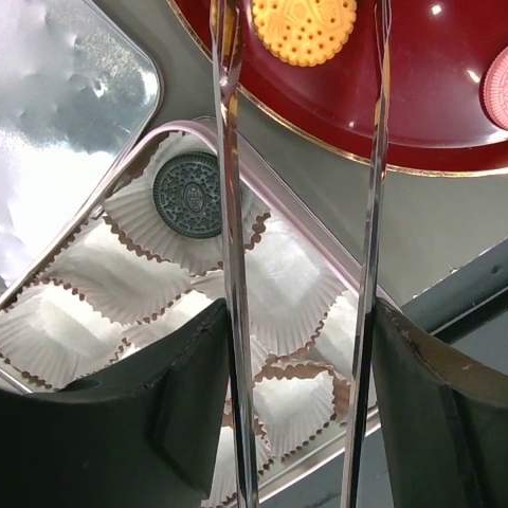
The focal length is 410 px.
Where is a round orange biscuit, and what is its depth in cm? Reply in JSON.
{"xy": [302, 26], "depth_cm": 18.8}
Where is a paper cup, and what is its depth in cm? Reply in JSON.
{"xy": [54, 319], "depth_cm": 25.2}
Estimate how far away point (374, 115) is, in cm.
21.1
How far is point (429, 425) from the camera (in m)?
0.08
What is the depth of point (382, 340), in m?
0.12
